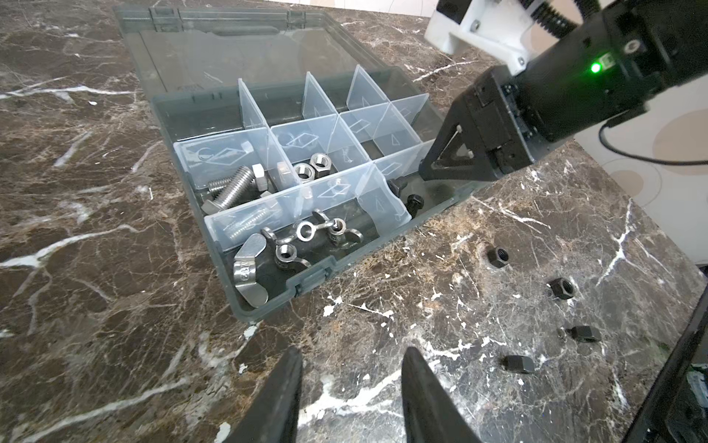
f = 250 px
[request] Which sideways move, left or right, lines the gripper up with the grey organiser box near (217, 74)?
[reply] left
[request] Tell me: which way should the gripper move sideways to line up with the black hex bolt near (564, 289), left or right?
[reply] right
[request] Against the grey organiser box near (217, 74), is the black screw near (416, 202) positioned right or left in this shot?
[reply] right
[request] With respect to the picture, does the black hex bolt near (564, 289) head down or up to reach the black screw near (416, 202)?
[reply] up
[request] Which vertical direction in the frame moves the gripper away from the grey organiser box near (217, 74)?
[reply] down
